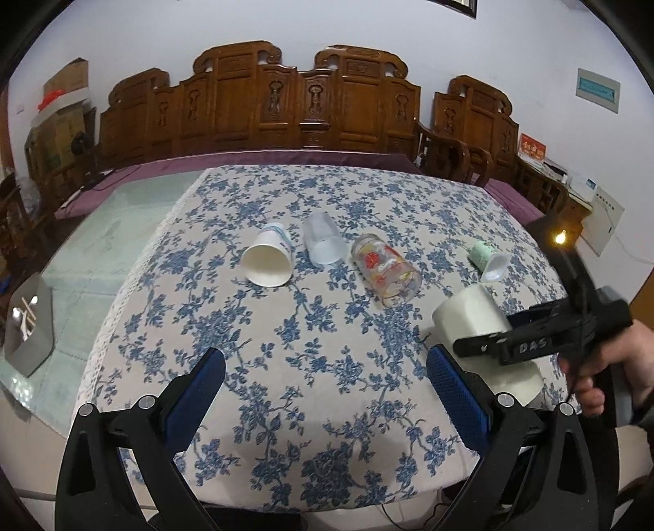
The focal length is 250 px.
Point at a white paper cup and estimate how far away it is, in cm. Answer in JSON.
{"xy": [268, 262], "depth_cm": 33.1}
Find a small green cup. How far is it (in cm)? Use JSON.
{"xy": [487, 259], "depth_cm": 38.2}
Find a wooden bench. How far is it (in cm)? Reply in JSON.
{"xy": [262, 98], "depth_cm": 109.4}
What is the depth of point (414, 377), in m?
0.27
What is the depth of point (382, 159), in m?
1.18
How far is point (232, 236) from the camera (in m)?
0.43
